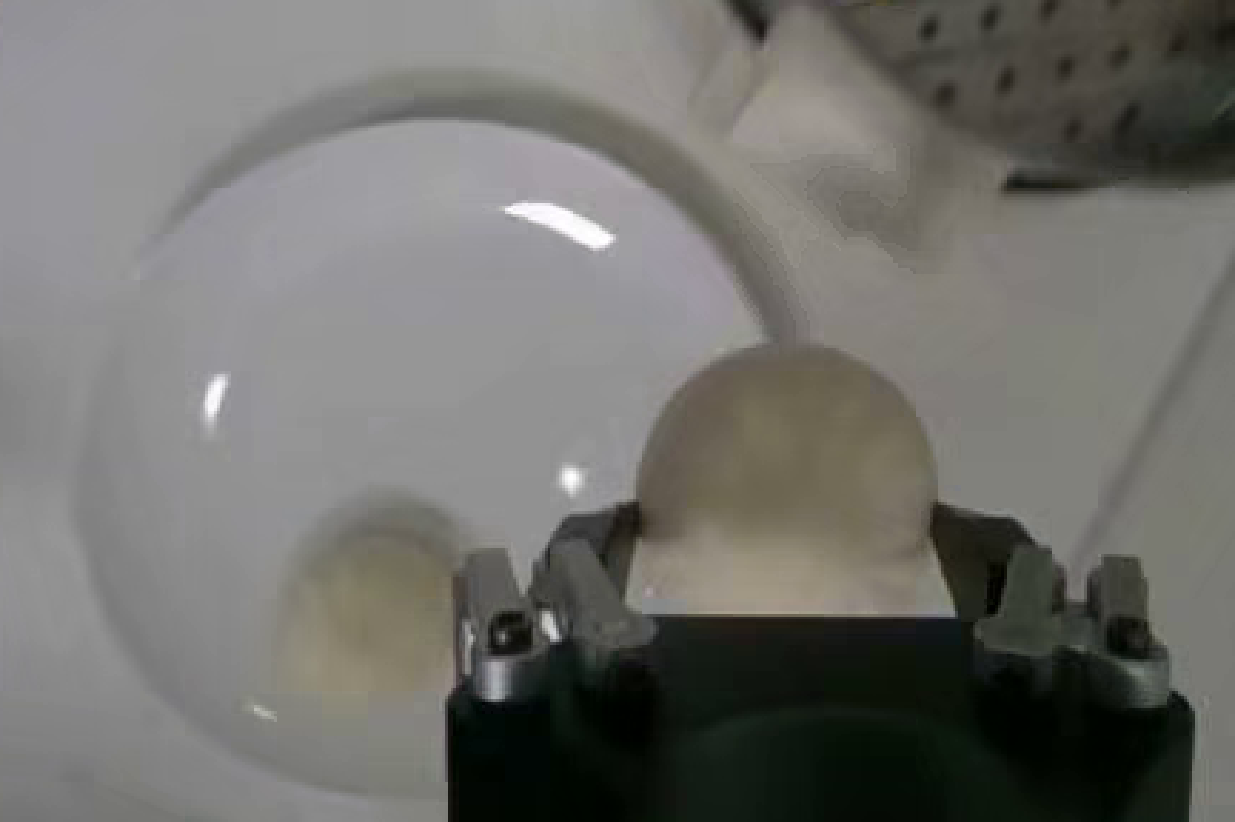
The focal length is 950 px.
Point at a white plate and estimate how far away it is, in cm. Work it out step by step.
Pixel: (420, 323)
Opposite edges: (168, 697), (567, 144)
Span in the image = √((567 - 168)² + (697 - 144)²) = 682 px
True span ≈ 30.5 cm
Depth = focal length × true span / span in the image = 950 × 30.5 / 682 = 42.5 cm
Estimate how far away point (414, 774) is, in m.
0.445
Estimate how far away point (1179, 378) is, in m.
0.552
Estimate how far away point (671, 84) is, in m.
0.460
